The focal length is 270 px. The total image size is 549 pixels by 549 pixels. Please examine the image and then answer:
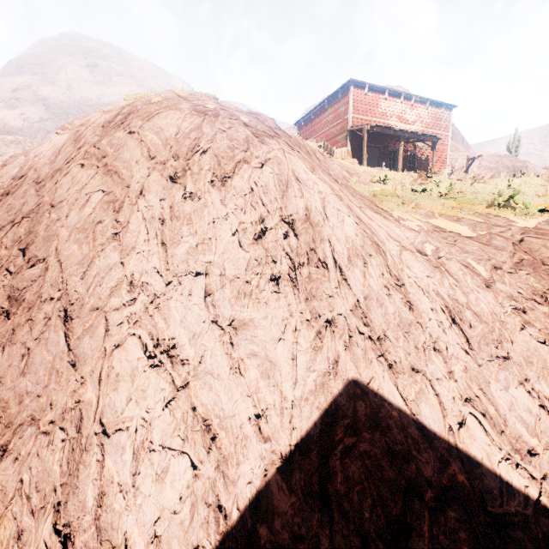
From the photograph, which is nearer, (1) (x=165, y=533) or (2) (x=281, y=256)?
(1) (x=165, y=533)

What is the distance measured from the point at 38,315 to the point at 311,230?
398 cm

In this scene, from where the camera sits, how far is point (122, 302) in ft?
12.1

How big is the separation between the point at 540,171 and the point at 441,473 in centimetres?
4994

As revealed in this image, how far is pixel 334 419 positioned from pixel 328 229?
8.53ft

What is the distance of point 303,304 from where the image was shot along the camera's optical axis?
3748mm

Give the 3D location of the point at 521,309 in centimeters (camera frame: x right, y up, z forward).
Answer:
(378, -53, 420)

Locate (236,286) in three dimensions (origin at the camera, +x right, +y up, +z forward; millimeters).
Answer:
(-524, -171, 3770)

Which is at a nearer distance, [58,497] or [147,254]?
[58,497]

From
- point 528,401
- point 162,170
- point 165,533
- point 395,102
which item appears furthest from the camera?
point 395,102

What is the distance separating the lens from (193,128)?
5.00 metres

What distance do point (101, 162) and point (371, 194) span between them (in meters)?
6.45

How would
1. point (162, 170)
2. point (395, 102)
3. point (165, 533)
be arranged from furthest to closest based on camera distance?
point (395, 102), point (162, 170), point (165, 533)

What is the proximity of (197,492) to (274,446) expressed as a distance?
90 centimetres

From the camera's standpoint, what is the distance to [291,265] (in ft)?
12.9

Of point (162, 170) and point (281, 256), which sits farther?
point (162, 170)

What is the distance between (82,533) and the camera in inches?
103

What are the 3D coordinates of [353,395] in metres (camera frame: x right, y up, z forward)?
(0.97, -1.48, 3.35)

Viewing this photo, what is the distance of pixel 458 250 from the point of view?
16.3 ft

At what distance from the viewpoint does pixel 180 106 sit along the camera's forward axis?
18.5ft

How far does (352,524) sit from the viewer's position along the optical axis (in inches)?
110

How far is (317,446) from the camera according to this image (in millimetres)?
3098

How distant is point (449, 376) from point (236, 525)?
10.1 feet
